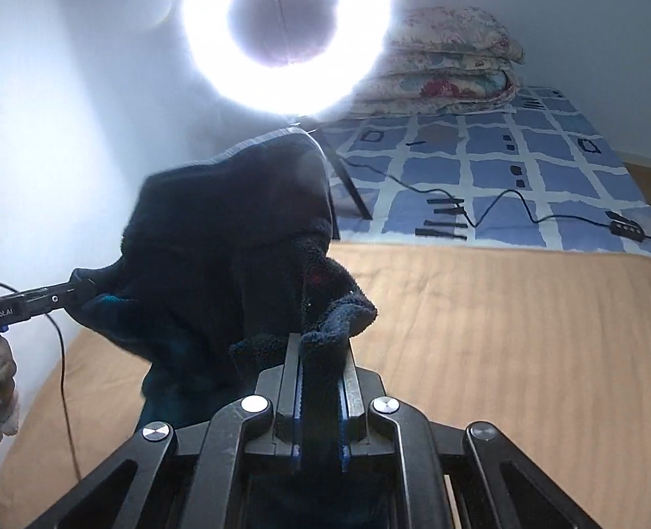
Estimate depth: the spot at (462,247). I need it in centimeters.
41.1
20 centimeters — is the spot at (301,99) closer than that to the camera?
No.
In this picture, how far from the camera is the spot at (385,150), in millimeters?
708
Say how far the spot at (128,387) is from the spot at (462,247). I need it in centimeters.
51.4
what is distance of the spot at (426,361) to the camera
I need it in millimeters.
309
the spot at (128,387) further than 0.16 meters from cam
Yes.
